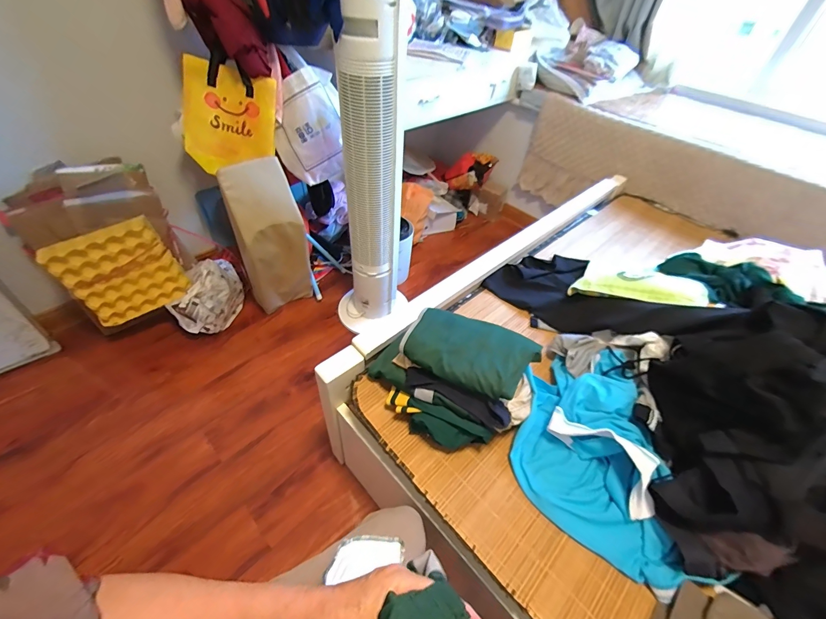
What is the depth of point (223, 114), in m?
0.986
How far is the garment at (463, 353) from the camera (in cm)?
68.3
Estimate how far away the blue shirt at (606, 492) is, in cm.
68.3
